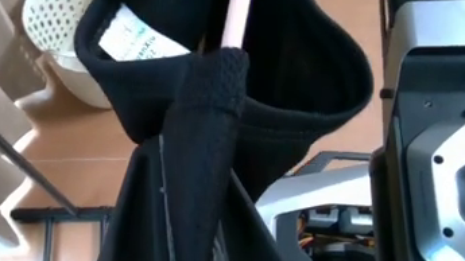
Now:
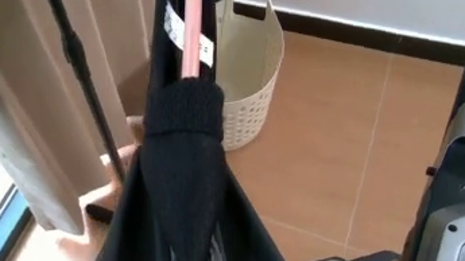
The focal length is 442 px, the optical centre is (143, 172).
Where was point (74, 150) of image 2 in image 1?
out of view
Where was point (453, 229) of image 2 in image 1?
[439, 160]
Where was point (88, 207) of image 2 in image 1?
[13, 214]
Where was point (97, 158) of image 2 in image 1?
[2, 159]
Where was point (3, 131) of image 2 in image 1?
out of view
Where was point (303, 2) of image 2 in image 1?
out of view
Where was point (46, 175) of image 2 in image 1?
out of view
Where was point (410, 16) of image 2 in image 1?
out of view
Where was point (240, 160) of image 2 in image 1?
hidden
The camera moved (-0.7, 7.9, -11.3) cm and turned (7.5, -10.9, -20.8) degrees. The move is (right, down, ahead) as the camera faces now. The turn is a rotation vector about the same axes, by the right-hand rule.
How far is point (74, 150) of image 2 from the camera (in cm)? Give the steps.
In image 1: out of view, so can't triangulate
Estimated depth ≈ 123.6 cm
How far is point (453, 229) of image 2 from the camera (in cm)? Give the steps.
In image 1: (439, 160)
Lens distortion: small
Corrected for the turn = (439, 160) rotated by (-7.5, 10.9, 20.8) degrees = (558, 364)
Disparity in y = 364 − 229 = 135 px
Pixels from centre = 364 − 172 = 192 px
Depth = (focal length × move down − pixels from centre × move ahead) ÷ disparity = (442 × 7.9 − 192 × (-11.3)) ÷ 135 = (3491.8 − (-2169.6)) ÷ 135 = 5661.4 ÷ 135 = 41.9 cm
